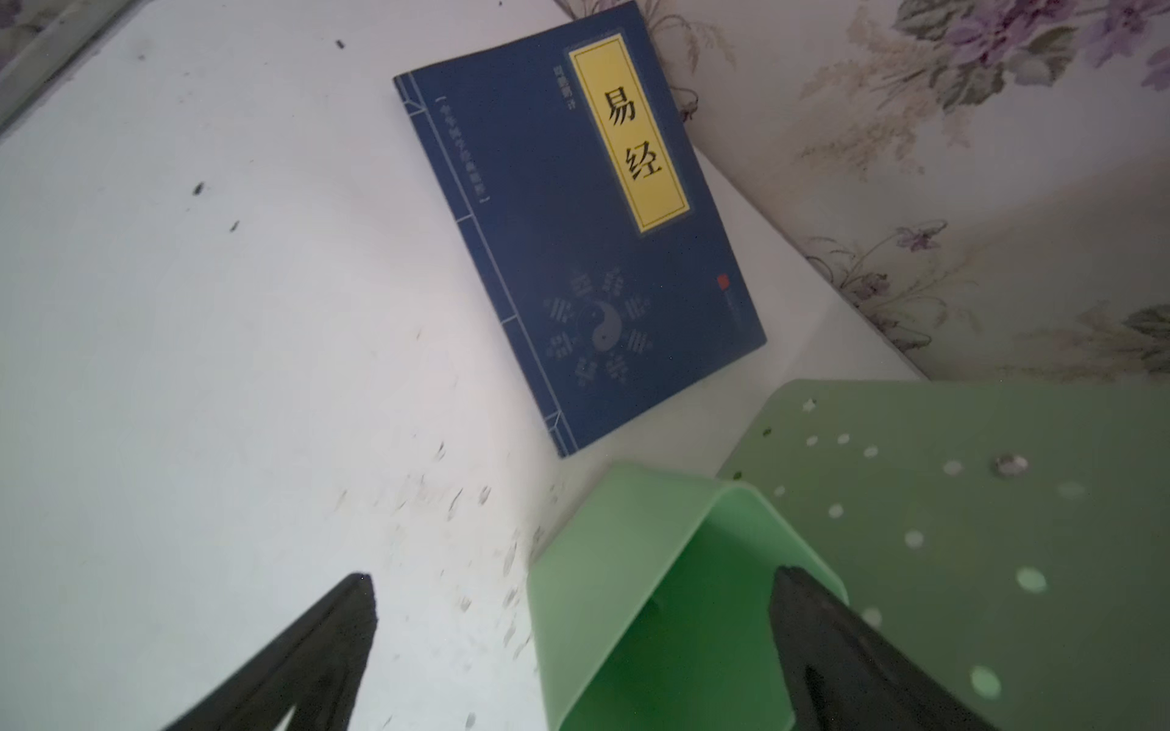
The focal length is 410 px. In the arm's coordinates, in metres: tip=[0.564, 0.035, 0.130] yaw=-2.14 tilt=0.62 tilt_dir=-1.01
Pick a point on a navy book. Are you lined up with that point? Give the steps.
Navy book: pixel (582, 252)
Spot straight below the gripper: (511, 488)
Offset right in the image ≈ 0.034 m
Offset up in the image ≈ 0.112 m
Image right, in the arm's axes = (cos(yaw), sin(yaw)) = (cos(-2.14), sin(-2.14)) = (-0.539, -0.842)
Image up, in the arm's axes = (-sin(yaw), cos(yaw)) = (0.842, -0.539)
Move = offset right × image right + offset up × image up = 0.034 × (-0.539, -0.842) + 0.112 × (0.842, -0.539) = (0.076, -0.089) m
New position = tip + move = (0.564, 0.035) + (0.076, -0.089) = (0.640, -0.054) m
Distance to move = √(0.076² + (-0.089)²) = 0.117 m
Lined up (within 0.02 m)? 0.117 ≥ 0.02, so no
